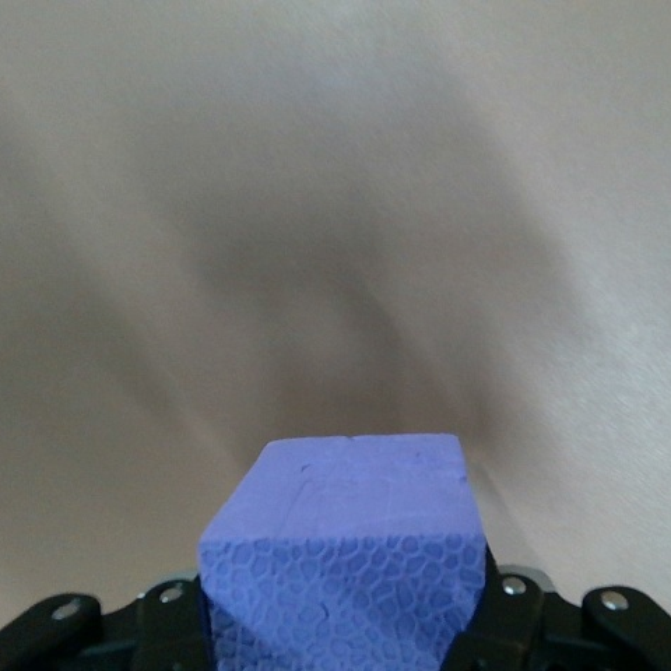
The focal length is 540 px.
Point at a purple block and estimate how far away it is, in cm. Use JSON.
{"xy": [344, 552], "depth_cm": 10.7}
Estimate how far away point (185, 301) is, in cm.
20.2
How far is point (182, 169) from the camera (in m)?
0.197
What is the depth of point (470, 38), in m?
0.175
